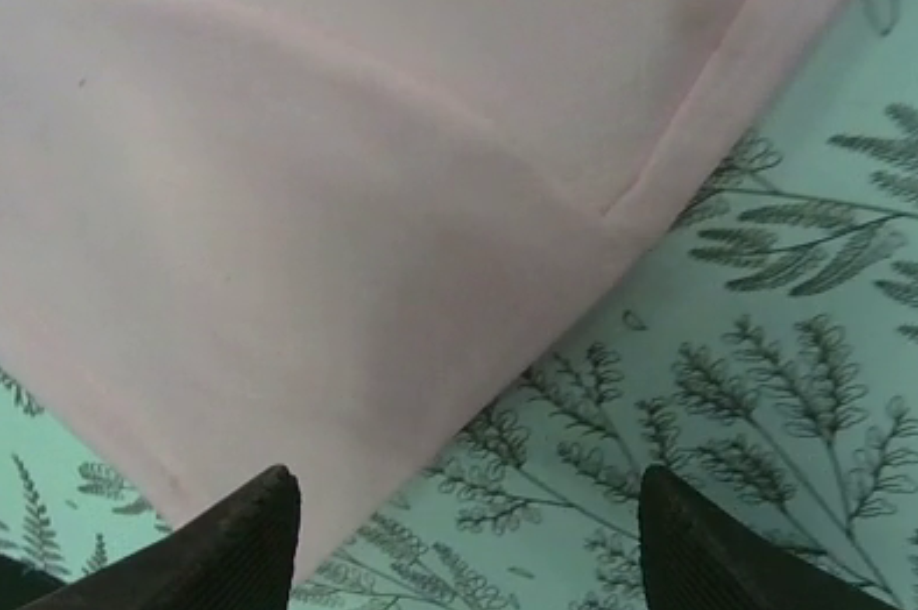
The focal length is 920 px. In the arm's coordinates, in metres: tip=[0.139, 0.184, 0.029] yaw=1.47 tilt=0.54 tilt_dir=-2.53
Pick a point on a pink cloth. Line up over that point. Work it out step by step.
Pink cloth: at (264, 115)
Spot straight below the gripper: (508, 428)
Offset right in the image ≈ -0.045 m
Offset up in the image ≈ 0.054 m
Image right, in the arm's axes = (cos(yaw), sin(yaw)) = (cos(1.47), sin(1.47)) = (0.101, 0.995)
Image up, in the arm's axes = (-sin(yaw), cos(yaw)) = (-0.995, 0.101)
Move = offset right * image right + offset up * image up = -0.045 * (0.101, 0.995) + 0.054 * (-0.995, 0.101) = (-0.058, -0.039) m
Target = tip + move = (0.139, 0.184) + (-0.058, -0.039) = (0.081, 0.145) m
Distance to move = sqrt((-0.058)^2 + (-0.039)^2) = 0.070 m
Lined up before moving (within 0.02 m)? 0.070 >= 0.02, so no
